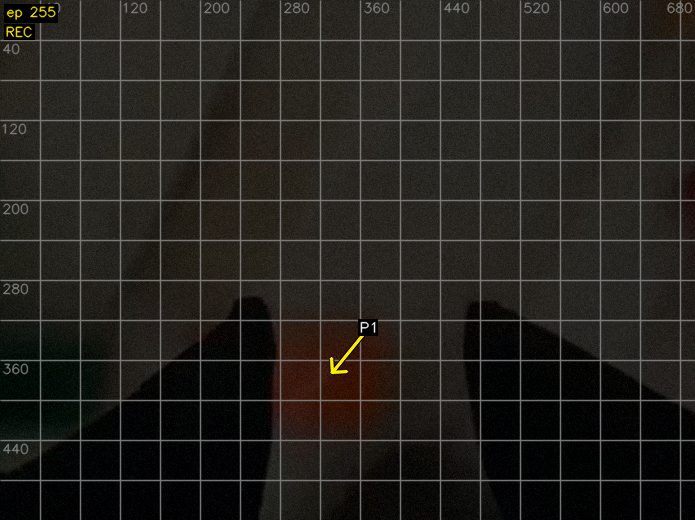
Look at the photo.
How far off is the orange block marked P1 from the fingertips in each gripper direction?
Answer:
5 millimeters to the left, 74 millimeters down and 107 millimeters forward to get there.
